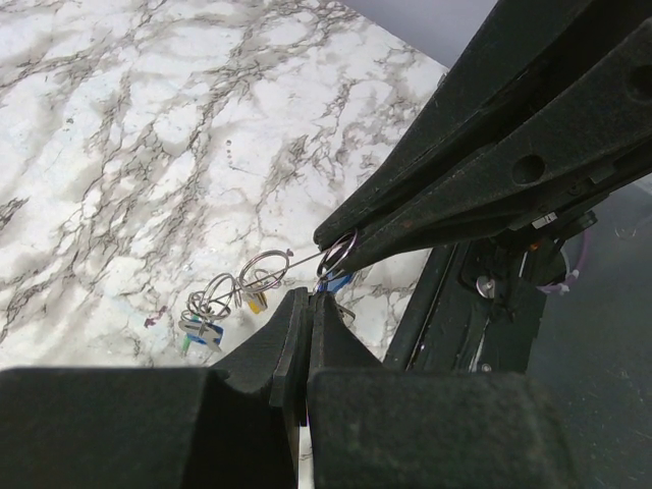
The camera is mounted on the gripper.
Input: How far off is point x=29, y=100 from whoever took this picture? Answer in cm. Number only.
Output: 42.2
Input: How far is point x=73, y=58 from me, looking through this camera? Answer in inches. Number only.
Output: 18.2
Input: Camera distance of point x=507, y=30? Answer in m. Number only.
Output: 0.106
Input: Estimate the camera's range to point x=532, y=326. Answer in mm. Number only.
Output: 472
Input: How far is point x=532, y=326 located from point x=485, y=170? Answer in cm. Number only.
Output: 41.8
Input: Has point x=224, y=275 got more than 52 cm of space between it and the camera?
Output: No
